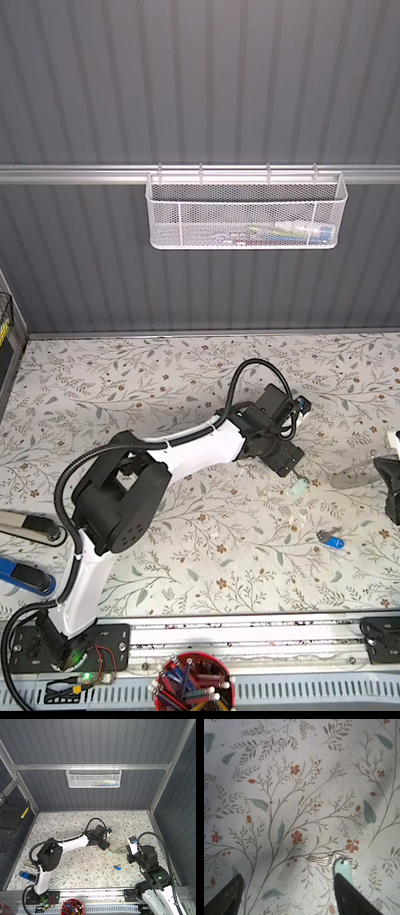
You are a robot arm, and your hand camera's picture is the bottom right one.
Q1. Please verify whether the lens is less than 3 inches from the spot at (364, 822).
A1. no

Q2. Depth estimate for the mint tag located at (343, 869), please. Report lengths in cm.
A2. 15.1 centimeters

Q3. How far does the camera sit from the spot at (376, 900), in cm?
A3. 15.4 centimeters

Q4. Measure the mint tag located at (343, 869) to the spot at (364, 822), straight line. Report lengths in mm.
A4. 67 millimeters

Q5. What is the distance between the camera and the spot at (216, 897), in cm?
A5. 6.2 centimeters

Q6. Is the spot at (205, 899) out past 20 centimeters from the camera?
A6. no

